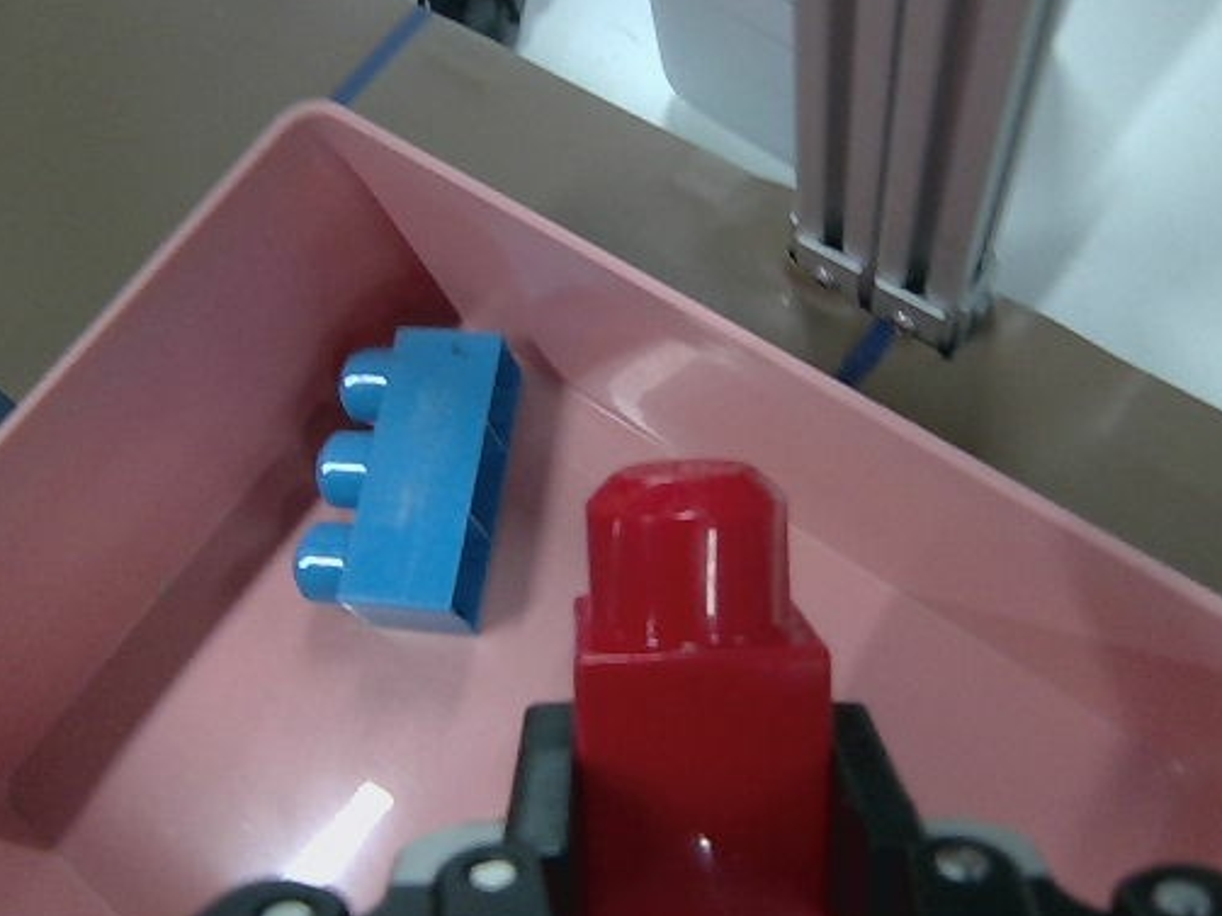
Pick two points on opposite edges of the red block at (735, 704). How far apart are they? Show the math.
Actual size ≈ 3.0 cm
Endpoints: (574, 704), (832, 704)
Apparent size = 832 - 574 = 258 px
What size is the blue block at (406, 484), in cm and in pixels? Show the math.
Actual size ≈ 9.9 cm
Endpoints: (380, 625), (436, 329)
Apparent size = √((436 - 380)² + (625 - 329)²) = 301 px
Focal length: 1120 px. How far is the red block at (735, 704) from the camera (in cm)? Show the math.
Distance from the camera = focal length × actual size / apparent size = 1120 × 3.0 / 258 = 13.0 cm
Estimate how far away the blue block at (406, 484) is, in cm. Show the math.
Distance from the camera = focal length × actual size / apparent size = 1120 × 9.9 / 301 = 36.8 cm
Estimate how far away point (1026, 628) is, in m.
0.315
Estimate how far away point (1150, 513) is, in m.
0.352
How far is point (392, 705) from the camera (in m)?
0.364
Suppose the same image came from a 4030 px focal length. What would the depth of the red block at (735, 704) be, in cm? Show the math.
Distance from the camera = focal length × actual size / apparent size = 4030 × 3.0 / 258 = 46.9 cm
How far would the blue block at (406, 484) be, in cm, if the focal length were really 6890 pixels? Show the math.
Distance from the camera = focal length × actual size / apparent size = 6890 × 9.9 / 301 = 226.6 cm
